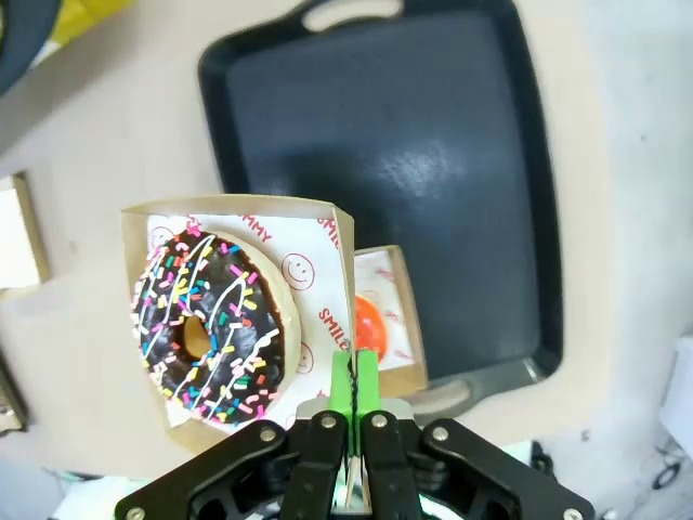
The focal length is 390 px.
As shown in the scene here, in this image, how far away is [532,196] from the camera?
333 millimetres

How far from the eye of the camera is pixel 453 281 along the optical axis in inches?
14.25

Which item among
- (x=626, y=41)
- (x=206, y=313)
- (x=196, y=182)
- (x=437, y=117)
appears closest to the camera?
(x=206, y=313)

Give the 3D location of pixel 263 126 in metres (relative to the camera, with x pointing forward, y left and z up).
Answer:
(0.331, 0.075, 0.128)

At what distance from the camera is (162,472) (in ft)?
1.547

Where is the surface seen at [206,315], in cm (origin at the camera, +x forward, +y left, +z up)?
(15.5, 5.8, -1.9)

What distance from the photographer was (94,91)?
1.084 ft

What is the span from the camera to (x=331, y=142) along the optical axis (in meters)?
0.333

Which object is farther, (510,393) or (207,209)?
(510,393)

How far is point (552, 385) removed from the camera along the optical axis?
39.5 centimetres

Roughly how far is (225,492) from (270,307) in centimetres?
7.7

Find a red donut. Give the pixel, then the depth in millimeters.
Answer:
[369,319], 343 millimeters

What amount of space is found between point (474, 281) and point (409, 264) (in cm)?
6.5

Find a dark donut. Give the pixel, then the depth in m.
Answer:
(211,326), 0.155 m

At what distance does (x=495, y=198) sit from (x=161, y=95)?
0.335 metres

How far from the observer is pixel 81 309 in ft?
1.321

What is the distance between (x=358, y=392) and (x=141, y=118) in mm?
358

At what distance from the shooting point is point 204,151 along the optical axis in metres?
0.345

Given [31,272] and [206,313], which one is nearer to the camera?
[206,313]

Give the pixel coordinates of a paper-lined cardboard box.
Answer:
(325, 232)
